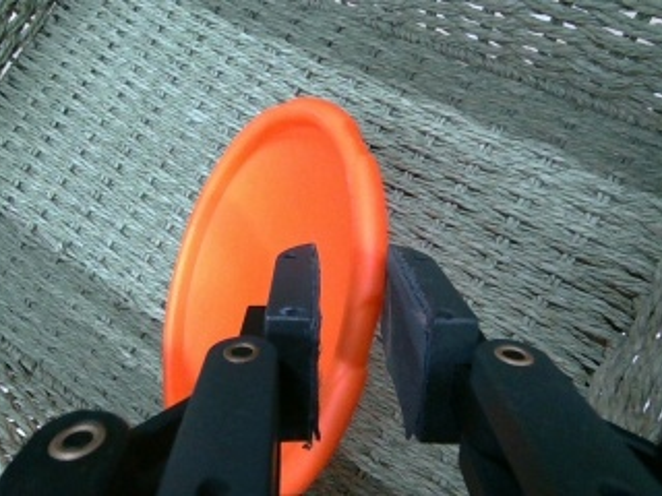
What depth does the camera see point (572,290) at? Use cm. Just the number.
19.6
How far from the camera would you say the orange plate @ (243,236) is? Use cm. Just the number.
19.9
Depth of point (319,69) from the viewer? Use cm. Just the number.
24.1
